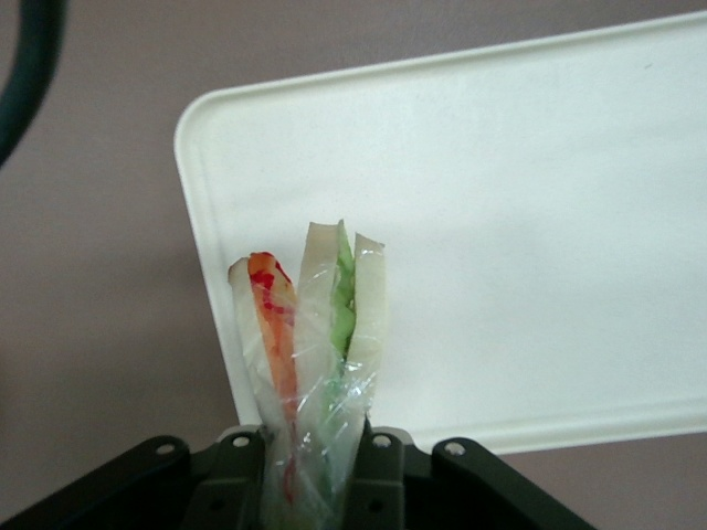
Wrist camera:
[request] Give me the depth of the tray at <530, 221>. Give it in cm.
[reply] 28.3
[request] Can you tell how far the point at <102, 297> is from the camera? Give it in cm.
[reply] 30.6
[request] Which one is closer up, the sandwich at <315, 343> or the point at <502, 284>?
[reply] sandwich at <315, 343>
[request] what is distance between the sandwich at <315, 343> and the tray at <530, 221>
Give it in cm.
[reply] 20.6
